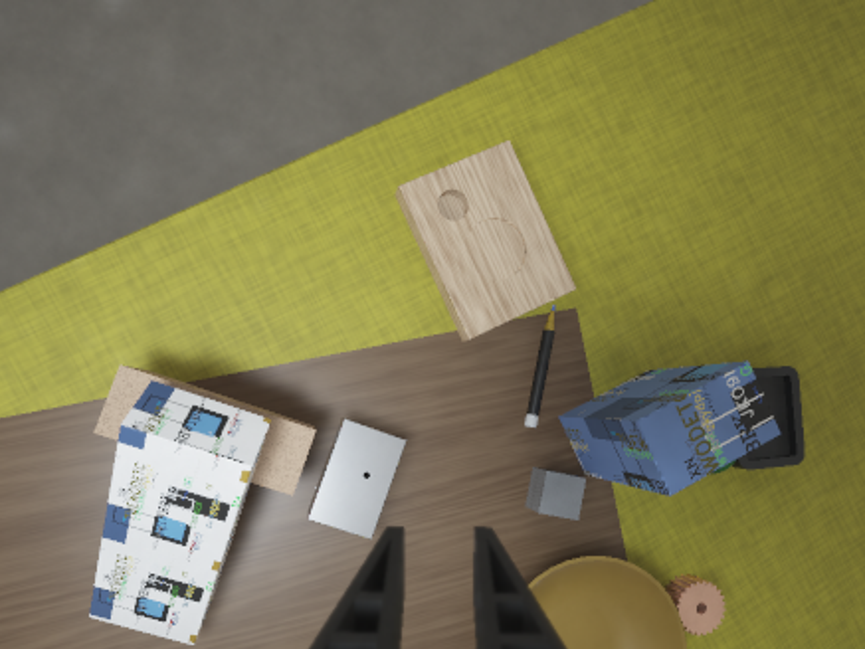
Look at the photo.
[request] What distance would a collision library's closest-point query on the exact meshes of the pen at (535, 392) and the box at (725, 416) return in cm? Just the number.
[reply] 1.7
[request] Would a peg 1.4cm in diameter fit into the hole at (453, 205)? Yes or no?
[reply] yes
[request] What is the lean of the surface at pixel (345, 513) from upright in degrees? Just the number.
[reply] 90
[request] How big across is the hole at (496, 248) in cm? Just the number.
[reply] 4.5
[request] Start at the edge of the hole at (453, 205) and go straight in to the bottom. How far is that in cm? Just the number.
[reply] 1.3
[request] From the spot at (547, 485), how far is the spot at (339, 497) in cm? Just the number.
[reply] 14.6
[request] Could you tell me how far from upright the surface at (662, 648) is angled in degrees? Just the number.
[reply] 35
